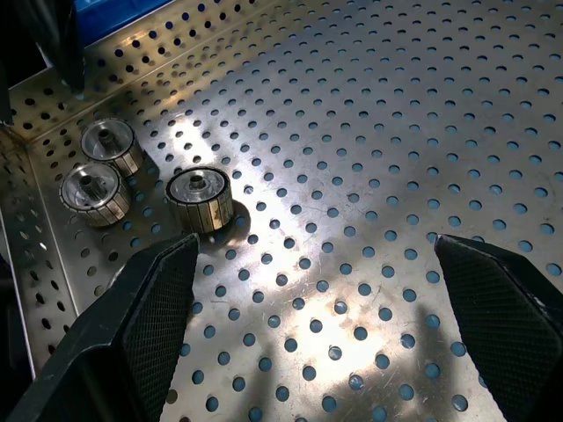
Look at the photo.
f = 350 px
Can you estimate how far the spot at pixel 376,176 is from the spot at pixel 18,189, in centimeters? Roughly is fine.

about 22 centimeters

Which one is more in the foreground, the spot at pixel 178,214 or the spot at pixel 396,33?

the spot at pixel 178,214

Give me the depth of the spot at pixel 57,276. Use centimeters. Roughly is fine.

about 20 centimeters

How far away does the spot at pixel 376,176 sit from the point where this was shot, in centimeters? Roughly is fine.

about 20 centimeters

